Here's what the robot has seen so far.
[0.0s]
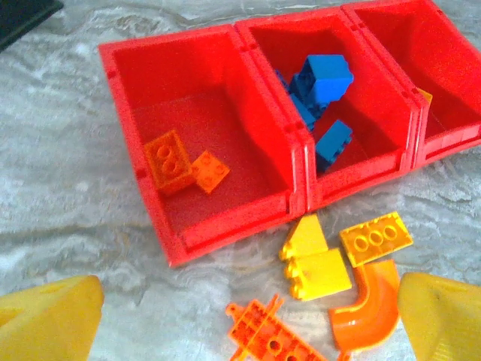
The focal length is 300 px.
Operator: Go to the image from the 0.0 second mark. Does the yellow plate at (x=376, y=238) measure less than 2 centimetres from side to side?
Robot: nope
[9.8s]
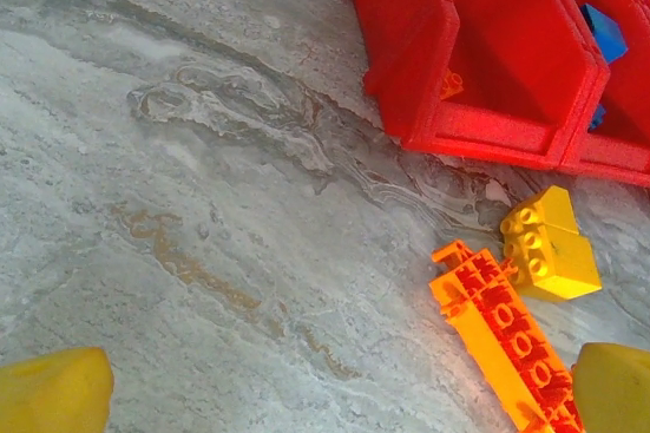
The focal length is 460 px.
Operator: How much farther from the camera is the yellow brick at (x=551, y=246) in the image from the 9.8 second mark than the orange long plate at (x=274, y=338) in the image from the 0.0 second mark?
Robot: 3.9 centimetres
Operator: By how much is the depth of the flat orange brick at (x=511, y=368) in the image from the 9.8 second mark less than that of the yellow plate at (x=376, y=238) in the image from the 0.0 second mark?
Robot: 4.8 centimetres
